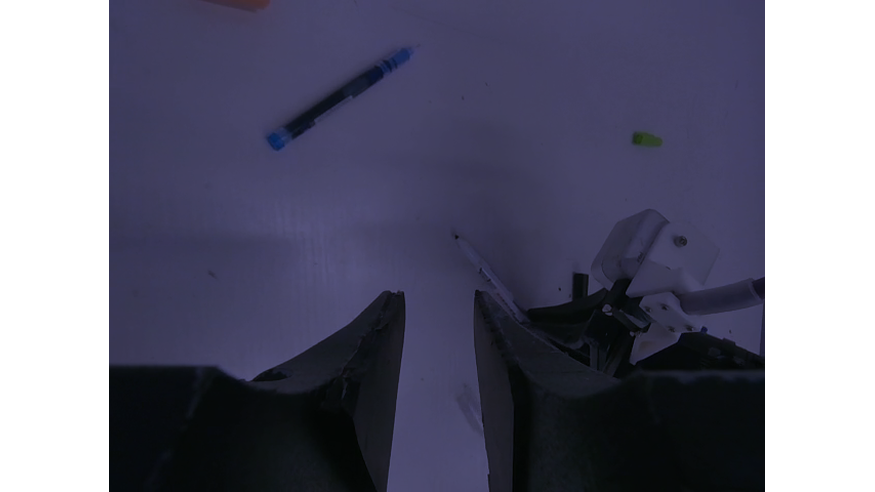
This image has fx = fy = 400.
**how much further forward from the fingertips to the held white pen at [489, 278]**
4.3 inches

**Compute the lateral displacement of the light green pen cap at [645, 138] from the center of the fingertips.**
8.6 inches right

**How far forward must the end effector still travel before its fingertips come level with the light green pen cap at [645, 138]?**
11.1 inches

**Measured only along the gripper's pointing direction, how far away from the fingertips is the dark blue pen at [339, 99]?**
5.7 inches

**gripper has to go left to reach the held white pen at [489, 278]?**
No

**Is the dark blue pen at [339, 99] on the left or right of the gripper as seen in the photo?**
Left

